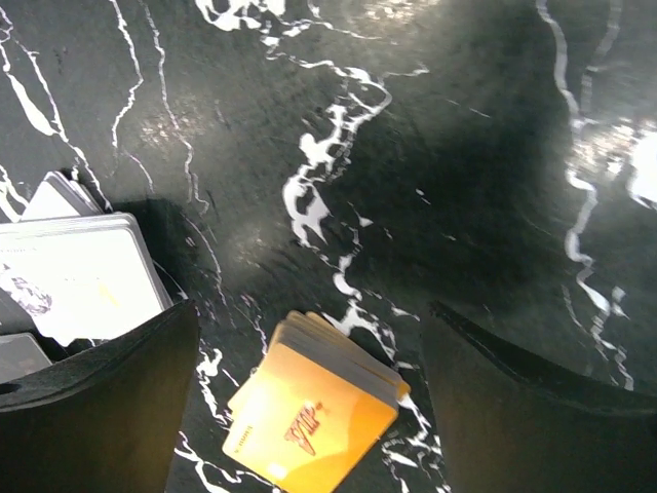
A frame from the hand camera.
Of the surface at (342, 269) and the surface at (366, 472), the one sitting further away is the surface at (366, 472).
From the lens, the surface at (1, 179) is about 207mm away.
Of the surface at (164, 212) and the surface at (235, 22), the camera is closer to the surface at (235, 22).
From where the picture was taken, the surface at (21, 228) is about 196mm away.
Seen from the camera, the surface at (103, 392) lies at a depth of 78mm.
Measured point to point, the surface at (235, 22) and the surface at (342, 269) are 93mm apart.
